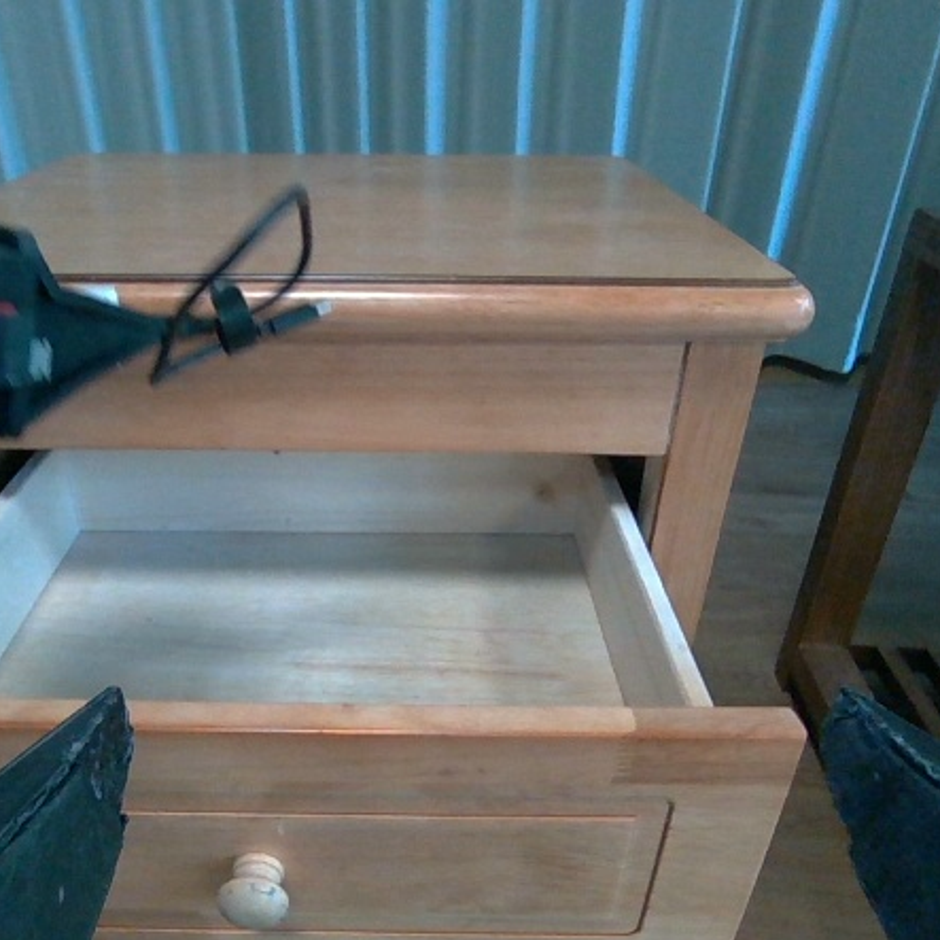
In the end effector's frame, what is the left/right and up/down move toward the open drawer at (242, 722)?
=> 0.056 meters to the left; 0.123 meters down
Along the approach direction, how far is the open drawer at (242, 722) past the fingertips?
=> 0.127 meters
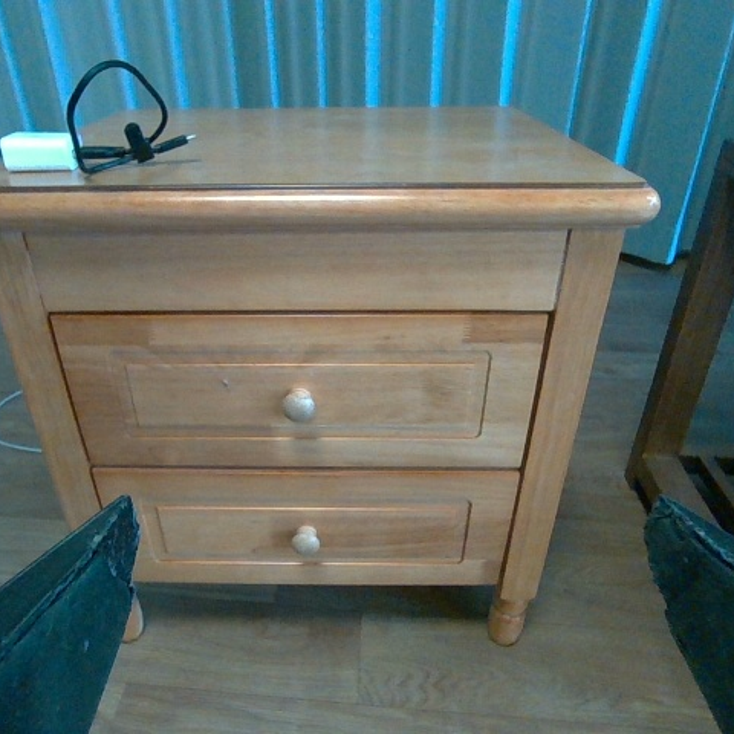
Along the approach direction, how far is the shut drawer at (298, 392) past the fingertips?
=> 0.326 meters
